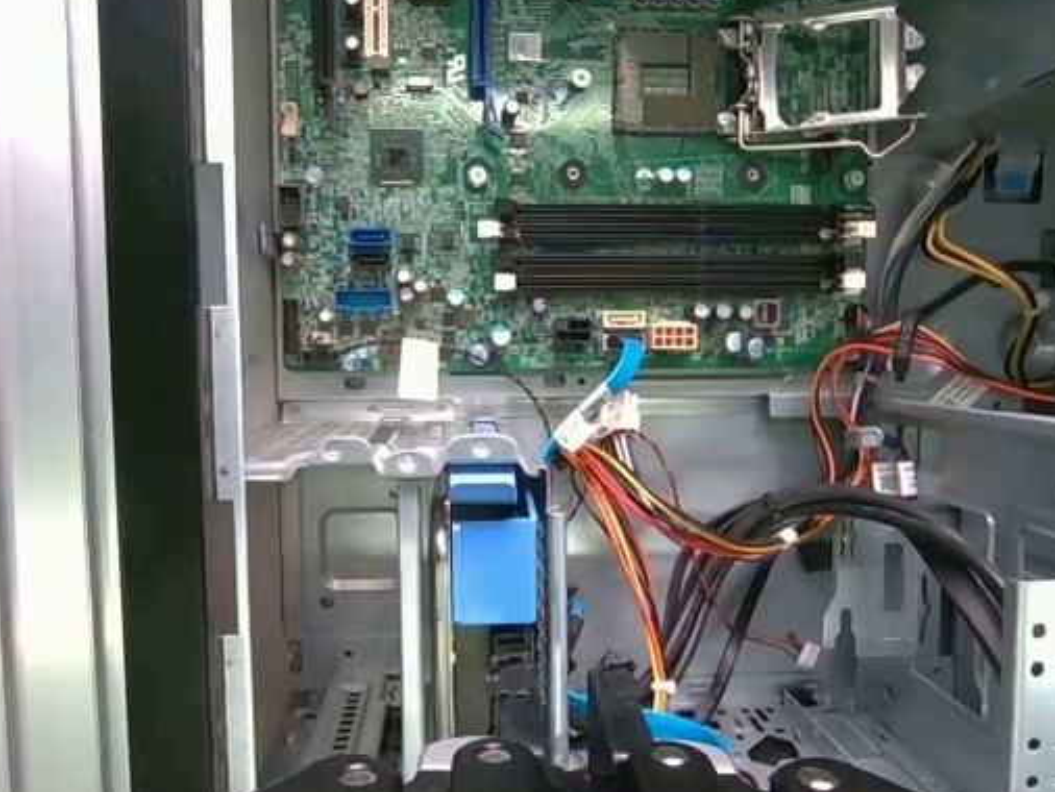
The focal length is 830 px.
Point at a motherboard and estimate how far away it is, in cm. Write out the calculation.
Position in the image: (522, 184)
Edges: (276, 130), (820, 130)
Size in pixels = 820 - 276 = 544 px
Actual size ~ 22.2 cm
Depth = focal length * actual size / size in pixels = 830 * 22.2 / 544 = 33.9 cm
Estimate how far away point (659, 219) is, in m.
0.338
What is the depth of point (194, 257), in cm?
18.1
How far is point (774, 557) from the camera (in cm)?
37.0
